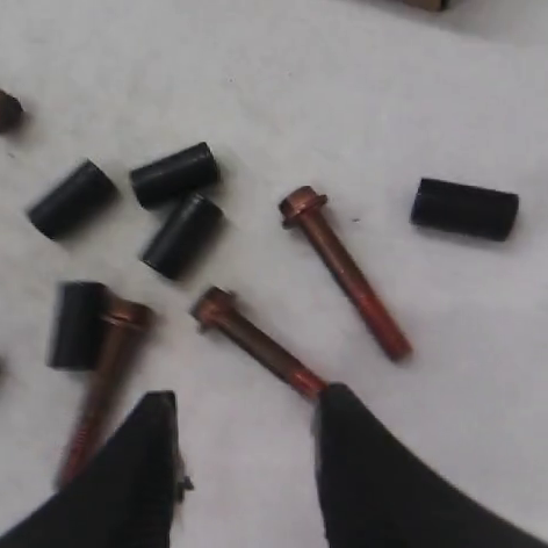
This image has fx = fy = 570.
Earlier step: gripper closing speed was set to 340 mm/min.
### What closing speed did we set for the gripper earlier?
340 mm/min

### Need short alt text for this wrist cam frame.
Copper-colored bolts and black cylinders on white surface

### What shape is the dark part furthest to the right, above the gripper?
It's a short, straight cylinder.

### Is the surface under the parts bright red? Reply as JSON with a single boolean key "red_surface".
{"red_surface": false}

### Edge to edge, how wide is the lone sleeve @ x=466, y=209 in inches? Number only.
0.7

